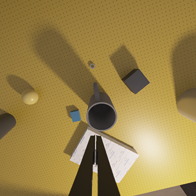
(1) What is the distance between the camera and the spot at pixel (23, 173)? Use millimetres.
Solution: Approximately 425 millimeters.
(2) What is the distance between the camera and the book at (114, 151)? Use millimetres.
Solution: Approximately 382 millimeters.
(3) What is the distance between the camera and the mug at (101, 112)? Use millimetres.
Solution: Approximately 372 millimeters.
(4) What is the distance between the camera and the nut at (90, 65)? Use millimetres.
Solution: Approximately 338 millimeters.
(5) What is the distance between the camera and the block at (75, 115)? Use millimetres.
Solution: Approximately 363 millimeters.
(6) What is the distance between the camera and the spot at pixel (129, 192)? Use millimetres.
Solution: Approximately 445 millimeters.
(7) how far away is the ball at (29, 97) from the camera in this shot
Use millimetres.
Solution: Approximately 322 millimeters.
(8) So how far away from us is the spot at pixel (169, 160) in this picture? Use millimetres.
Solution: Approximately 416 millimeters.
